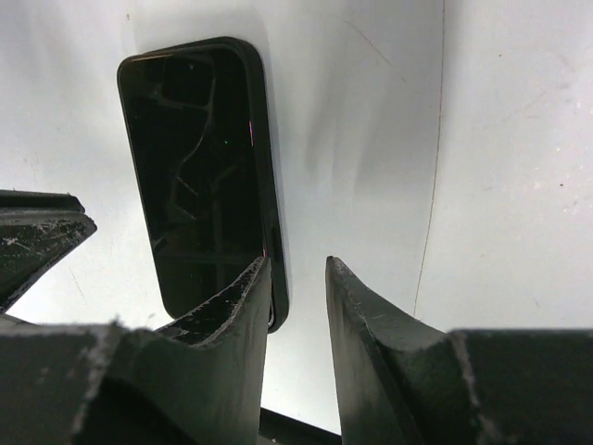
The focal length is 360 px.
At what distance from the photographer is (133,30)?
0.19 meters

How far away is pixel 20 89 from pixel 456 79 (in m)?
0.27

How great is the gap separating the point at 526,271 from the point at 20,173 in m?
0.34

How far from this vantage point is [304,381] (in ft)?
0.71

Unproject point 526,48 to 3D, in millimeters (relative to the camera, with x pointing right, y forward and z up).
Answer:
(82, 128, 60)

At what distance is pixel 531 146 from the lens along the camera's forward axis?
0.443 ft

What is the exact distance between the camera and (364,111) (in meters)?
0.16

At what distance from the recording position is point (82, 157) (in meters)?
0.24

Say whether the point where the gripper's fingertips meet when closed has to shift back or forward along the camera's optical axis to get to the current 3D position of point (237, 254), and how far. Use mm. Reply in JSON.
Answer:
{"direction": "forward", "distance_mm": 46}

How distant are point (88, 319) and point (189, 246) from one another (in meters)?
0.15

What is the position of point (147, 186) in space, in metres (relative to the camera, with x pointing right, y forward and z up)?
(-0.086, 0.209, 0.019)

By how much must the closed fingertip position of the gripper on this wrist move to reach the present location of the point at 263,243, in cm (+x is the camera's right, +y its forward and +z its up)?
(-1.6, 3.6, 0.4)

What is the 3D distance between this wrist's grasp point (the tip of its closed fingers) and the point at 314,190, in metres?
0.04

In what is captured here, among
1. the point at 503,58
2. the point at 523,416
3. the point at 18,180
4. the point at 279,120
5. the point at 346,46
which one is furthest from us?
the point at 18,180

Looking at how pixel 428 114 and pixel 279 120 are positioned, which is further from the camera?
pixel 279 120

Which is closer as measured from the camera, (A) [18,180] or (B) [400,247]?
(B) [400,247]

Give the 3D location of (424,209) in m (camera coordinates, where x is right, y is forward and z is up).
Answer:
(0.056, 0.158, 0.004)

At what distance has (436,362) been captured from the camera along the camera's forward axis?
1.49 inches

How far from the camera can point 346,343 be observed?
0.08 metres

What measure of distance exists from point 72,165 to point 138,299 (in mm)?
103

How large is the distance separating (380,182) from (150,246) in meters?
0.15

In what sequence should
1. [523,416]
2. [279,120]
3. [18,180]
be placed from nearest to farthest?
[523,416] → [279,120] → [18,180]

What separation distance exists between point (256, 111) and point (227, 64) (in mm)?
25

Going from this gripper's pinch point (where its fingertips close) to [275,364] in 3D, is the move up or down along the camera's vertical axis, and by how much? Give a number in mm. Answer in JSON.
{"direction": "down", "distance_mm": 73}

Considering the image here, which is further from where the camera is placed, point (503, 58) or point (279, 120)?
point (279, 120)

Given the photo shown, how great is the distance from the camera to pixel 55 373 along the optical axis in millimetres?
32

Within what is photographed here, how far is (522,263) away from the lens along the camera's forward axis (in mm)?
148
